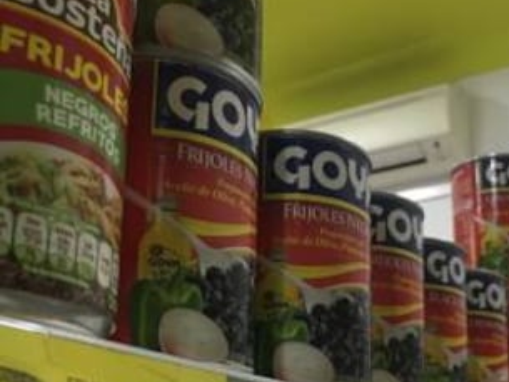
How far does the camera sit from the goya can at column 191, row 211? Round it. 56 cm
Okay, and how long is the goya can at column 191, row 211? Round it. 11 cm
